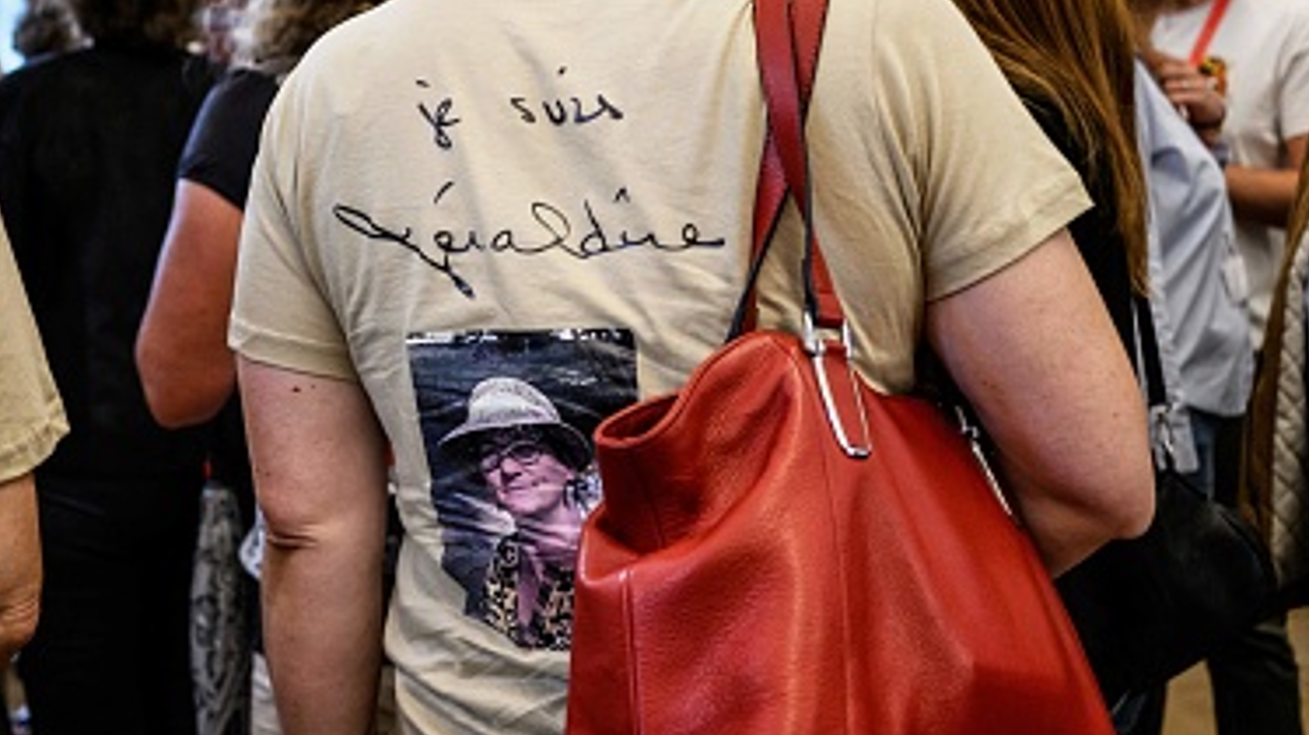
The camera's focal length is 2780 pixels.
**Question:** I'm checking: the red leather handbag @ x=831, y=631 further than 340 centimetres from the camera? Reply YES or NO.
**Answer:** NO.

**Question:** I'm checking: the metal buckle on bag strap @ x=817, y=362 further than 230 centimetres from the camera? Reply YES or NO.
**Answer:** NO.

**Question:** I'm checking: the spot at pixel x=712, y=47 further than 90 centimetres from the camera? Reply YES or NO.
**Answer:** YES.

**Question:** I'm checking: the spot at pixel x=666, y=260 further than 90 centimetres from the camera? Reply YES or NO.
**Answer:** YES.

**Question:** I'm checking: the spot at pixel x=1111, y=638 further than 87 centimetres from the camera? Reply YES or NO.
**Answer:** YES.

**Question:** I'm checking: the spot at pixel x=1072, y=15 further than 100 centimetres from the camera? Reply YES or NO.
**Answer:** YES.

